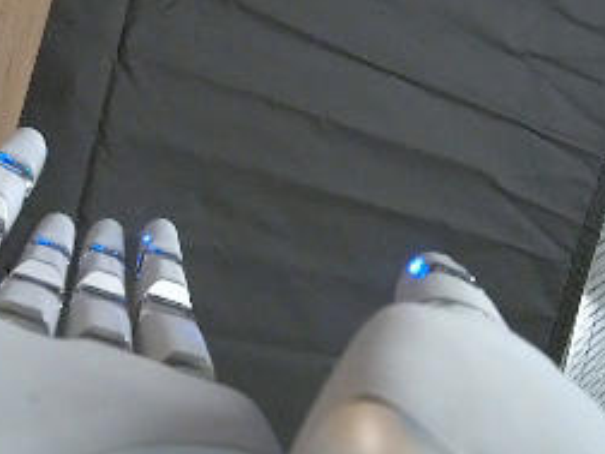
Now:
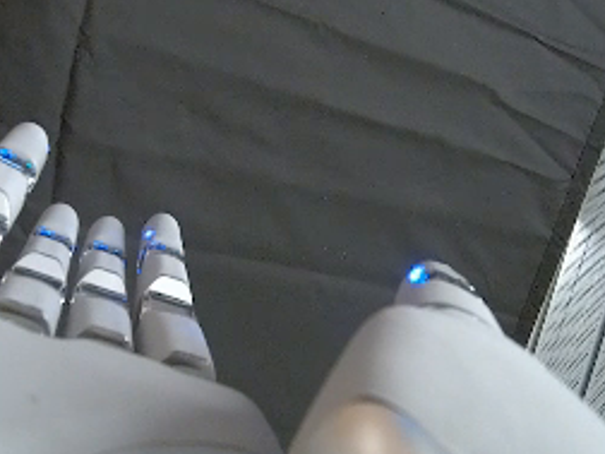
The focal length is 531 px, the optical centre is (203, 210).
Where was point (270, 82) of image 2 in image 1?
[276, 172]
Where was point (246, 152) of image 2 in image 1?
[254, 238]
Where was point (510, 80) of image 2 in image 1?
[506, 166]
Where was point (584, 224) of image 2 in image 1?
[590, 298]
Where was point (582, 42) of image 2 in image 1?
[572, 130]
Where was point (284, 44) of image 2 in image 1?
[289, 136]
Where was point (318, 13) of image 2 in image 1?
[320, 107]
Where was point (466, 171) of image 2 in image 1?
[469, 254]
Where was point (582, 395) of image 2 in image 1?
out of view
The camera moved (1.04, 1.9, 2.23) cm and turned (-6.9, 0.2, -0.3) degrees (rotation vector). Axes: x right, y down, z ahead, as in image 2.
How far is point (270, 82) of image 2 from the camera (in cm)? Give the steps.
In image 1: (276, 172)
Lens distortion: small, but non-square pixels can throw off triangulation
Depth by eye ≈ 66.5 cm
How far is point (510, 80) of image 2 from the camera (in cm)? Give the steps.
In image 1: (506, 166)
Lens distortion: small, but non-square pixels can throw off triangulation
Depth by eye ≈ 75.3 cm
